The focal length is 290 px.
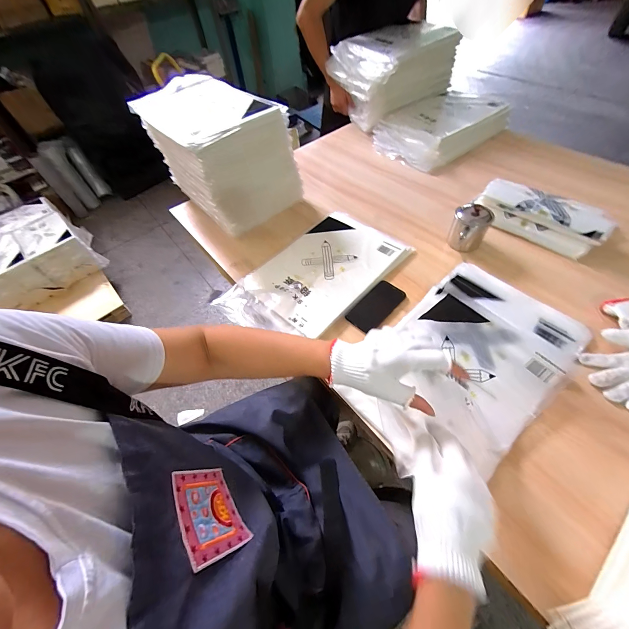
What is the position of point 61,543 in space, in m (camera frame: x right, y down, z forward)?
(-0.149, 0.135, 0.173)

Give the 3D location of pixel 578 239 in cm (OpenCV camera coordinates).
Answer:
(66.0, -18.8, 73.2)

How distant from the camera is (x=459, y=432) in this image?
1.633 feet

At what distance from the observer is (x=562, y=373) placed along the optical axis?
55.3 cm

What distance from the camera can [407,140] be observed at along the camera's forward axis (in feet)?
3.49

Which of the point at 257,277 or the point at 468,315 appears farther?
the point at 257,277

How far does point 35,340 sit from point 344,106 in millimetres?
1489

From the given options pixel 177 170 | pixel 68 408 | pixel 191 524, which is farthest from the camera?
pixel 177 170

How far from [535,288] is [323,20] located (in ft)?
4.45

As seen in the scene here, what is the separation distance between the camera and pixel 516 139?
1153 mm

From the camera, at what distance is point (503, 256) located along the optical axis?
786 mm

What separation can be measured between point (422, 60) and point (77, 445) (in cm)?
152.0

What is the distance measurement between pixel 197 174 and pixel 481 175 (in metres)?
0.96

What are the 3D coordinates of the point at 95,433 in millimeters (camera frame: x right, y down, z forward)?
(-171, 94, 229)

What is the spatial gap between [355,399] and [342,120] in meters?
1.36

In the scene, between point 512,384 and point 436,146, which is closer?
point 512,384

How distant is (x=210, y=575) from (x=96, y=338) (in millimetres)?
229

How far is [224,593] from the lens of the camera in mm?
233

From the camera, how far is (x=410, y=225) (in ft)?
2.93

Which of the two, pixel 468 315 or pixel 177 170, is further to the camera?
pixel 177 170

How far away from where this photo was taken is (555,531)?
44.5cm

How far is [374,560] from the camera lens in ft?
1.57

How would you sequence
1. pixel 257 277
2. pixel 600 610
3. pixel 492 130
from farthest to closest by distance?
pixel 492 130
pixel 257 277
pixel 600 610
